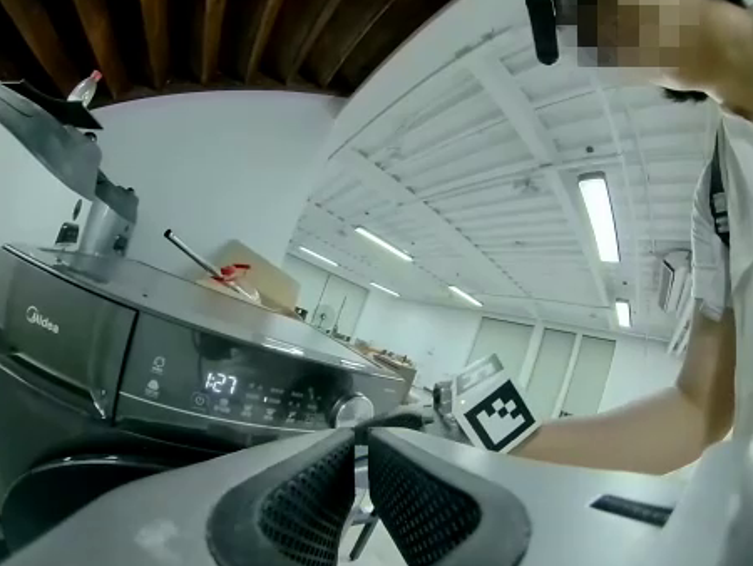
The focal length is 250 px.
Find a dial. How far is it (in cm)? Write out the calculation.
Location: (352, 409)
Edge pixels: (331, 420), (370, 400)
Apparent span = √((370 − 331)² + (420 − 400)²) = 44 px
True span ≈ 6.1 cm
Distance from the camera = focal length × true span / apparent span = 250 × 6.1 / 44 = 34.7 cm
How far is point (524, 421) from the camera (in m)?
0.187
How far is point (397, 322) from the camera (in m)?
5.136
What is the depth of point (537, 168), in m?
1.411
